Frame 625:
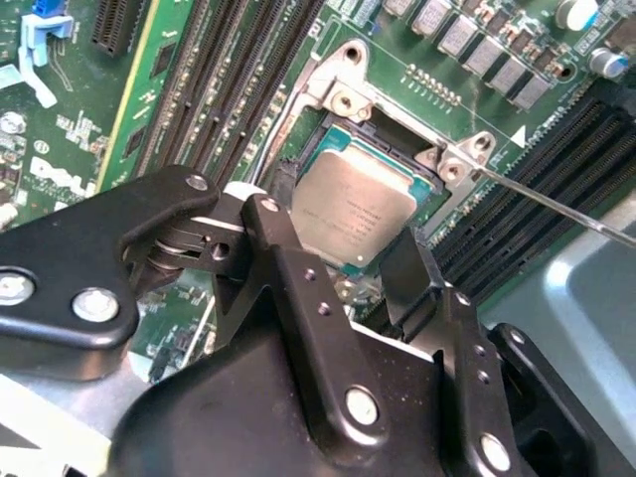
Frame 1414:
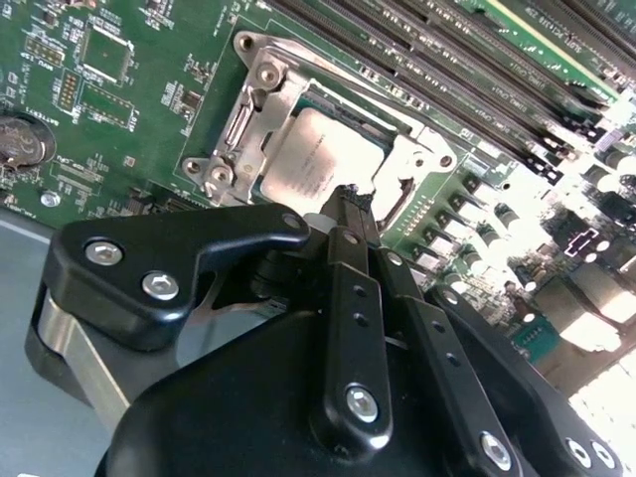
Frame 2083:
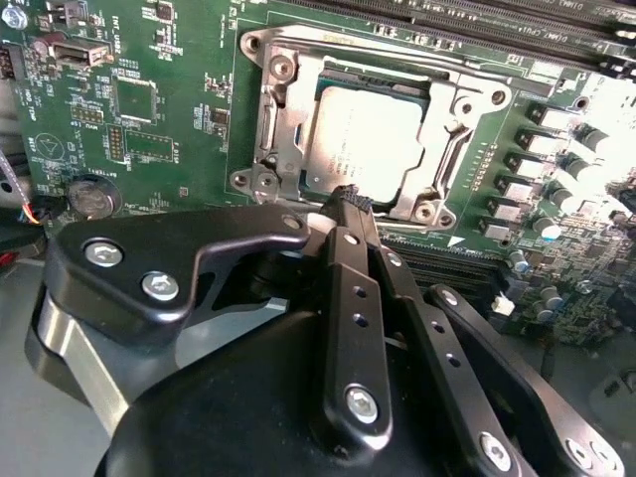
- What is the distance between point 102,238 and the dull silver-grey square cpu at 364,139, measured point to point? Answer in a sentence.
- My estimate is 10.5 cm.
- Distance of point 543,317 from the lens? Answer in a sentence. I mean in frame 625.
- The depth is 16.3 cm.
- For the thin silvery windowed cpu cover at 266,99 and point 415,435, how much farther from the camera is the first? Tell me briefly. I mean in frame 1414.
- Looks like 7.9 cm.
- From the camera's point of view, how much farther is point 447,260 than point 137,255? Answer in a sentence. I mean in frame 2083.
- I'd say 11.5 cm.
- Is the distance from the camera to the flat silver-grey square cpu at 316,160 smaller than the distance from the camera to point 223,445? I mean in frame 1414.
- No.
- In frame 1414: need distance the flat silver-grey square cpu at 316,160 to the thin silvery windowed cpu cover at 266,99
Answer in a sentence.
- I'd say 3.0 cm.
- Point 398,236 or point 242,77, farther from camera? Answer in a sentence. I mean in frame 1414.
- I think point 398,236.
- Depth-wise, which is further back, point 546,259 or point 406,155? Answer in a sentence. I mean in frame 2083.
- It's point 546,259.
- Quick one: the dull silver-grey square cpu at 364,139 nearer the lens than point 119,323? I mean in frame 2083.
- No.
